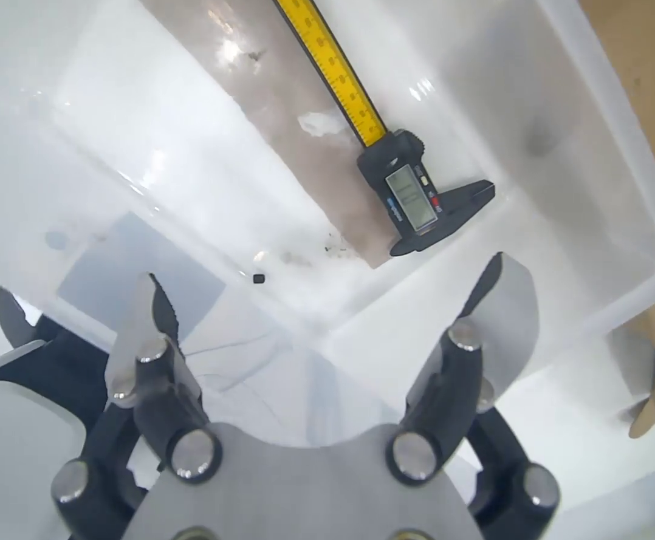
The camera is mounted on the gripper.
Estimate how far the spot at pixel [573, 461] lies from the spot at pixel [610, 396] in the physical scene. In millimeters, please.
About 135 millimetres.
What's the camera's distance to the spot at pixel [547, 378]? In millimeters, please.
About 282 millimetres.
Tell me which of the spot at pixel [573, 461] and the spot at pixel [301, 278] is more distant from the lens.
The spot at pixel [573, 461].
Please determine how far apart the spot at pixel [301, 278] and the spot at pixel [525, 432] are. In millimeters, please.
About 318 millimetres.
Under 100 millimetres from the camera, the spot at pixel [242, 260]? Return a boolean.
False
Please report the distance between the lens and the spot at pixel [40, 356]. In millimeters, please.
About 534 millimetres.
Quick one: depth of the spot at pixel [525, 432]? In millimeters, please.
About 330 millimetres.
